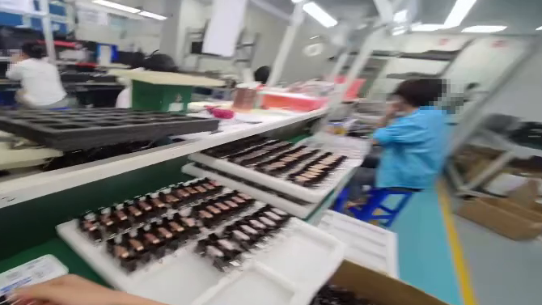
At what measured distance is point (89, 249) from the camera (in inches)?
14.27

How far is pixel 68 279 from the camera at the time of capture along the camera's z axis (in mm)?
236

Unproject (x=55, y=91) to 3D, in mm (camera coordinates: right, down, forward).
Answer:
(-2023, -843, 2056)

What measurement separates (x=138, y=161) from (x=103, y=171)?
3.39 inches

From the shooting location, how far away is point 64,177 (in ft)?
1.076

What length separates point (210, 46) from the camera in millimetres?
1251

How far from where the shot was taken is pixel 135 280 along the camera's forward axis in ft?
1.098

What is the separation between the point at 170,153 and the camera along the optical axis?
1.778 feet

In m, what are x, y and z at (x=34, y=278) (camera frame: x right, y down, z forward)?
(-0.365, 0.263, 0.274)

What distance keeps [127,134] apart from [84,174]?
4.78 inches

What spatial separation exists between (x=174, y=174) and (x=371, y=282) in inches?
35.20

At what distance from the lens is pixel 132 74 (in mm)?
729

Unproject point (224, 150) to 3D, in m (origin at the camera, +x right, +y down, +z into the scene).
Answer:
(-0.167, -0.014, 0.931)

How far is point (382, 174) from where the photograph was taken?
6.963 ft

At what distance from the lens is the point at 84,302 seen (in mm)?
211
